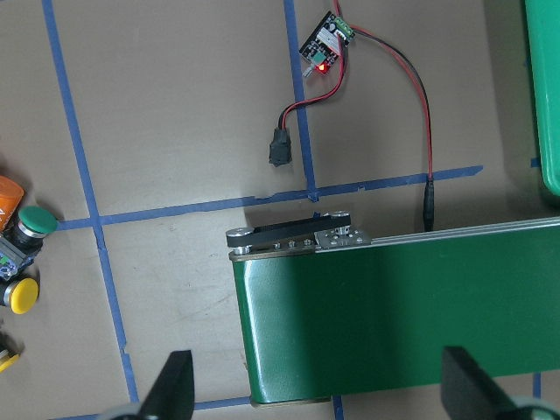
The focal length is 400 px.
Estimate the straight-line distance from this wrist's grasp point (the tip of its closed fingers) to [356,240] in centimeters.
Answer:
24.0

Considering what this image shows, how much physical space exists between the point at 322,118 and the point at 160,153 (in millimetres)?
177

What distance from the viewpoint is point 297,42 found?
0.414 m

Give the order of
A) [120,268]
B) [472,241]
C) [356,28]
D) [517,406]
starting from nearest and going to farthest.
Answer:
[517,406] → [472,241] → [356,28] → [120,268]

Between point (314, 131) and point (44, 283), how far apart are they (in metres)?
0.351

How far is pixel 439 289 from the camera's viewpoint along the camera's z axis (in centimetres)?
37.9

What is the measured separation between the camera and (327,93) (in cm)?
42.3

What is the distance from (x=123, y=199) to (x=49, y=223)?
0.084m

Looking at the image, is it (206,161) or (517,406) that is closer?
(517,406)

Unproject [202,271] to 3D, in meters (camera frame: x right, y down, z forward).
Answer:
(-0.092, 0.071, 0.458)

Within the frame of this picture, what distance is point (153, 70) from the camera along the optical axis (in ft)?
1.377

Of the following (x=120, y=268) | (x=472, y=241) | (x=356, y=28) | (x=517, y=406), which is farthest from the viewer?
(x=120, y=268)

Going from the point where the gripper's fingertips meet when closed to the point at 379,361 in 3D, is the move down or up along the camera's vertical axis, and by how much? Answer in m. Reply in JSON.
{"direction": "down", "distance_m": 0.089}

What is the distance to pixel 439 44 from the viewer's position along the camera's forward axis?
0.415 m

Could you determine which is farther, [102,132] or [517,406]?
[102,132]

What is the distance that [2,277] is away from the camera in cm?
43.4

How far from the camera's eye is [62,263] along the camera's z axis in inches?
18.05

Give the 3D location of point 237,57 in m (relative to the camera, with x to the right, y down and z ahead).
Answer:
(-0.048, -0.157, 0.417)

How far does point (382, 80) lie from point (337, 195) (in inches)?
5.09

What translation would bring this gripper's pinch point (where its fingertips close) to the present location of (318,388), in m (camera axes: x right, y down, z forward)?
(0.021, 0.117, 0.234)

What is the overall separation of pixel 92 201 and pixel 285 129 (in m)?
0.227

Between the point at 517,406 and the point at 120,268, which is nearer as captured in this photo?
the point at 517,406

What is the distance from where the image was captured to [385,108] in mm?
426

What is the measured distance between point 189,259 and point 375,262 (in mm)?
208

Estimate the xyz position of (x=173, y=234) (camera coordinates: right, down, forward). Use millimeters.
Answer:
(-123, 28, 451)

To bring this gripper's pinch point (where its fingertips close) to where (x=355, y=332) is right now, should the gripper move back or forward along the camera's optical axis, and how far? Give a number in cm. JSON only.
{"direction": "forward", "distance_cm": 22.5}

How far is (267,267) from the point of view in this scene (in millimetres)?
376
